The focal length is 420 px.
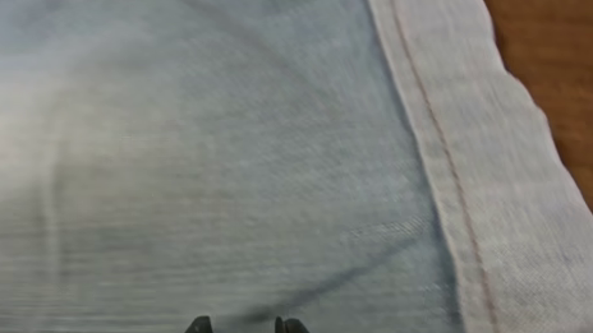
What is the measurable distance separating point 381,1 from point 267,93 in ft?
0.19

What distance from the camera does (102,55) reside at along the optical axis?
17.9 centimetres

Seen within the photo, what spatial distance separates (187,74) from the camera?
166 mm

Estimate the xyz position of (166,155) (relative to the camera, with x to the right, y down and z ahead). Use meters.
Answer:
(-0.048, -0.004, 0.149)

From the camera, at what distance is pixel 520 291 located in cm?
10.8

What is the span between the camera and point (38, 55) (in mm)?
187

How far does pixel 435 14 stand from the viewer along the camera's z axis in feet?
0.53

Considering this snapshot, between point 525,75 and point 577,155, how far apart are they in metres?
0.03

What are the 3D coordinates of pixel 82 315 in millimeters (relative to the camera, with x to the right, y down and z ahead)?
(-68, 48, 124)

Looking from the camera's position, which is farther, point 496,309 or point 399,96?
point 399,96

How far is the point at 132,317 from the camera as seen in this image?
0.12m

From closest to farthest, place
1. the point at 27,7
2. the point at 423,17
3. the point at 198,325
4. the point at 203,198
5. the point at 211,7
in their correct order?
the point at 198,325 < the point at 203,198 < the point at 423,17 < the point at 211,7 < the point at 27,7

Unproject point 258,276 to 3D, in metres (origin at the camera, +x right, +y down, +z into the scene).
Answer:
(-0.011, 0.033, 0.123)

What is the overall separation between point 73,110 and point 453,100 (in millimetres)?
147

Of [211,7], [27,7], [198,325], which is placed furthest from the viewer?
[27,7]

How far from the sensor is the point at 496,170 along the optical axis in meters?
0.12

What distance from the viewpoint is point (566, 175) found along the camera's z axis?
123mm

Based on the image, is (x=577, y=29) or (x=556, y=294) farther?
(x=577, y=29)

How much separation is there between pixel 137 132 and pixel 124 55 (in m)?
0.04

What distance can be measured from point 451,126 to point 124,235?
0.370 ft

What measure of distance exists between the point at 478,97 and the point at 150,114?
0.384 ft

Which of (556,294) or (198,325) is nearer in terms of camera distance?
(198,325)

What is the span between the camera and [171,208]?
13.8 cm
